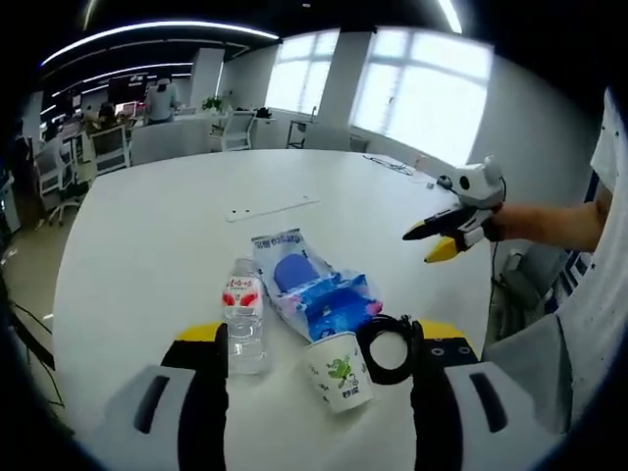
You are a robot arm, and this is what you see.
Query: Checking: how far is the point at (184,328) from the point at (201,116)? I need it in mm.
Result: Approx. 3428 millimetres
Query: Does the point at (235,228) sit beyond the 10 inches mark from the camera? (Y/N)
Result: Y
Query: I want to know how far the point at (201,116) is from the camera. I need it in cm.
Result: Approx. 246.9 centimetres
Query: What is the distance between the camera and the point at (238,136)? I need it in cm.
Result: Approx. 223.0 centimetres
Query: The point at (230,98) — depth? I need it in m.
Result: Approx. 4.704 metres
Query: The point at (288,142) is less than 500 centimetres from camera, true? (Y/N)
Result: Y
